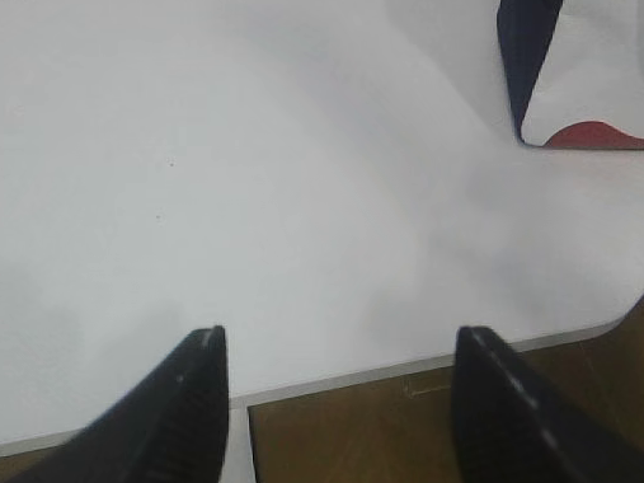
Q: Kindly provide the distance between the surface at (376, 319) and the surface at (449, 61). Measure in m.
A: 0.243 m
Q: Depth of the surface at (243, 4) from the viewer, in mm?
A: 549 mm
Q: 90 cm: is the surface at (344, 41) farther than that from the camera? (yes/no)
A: no
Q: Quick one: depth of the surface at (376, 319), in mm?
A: 372 mm
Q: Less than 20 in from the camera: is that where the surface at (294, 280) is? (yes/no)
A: yes
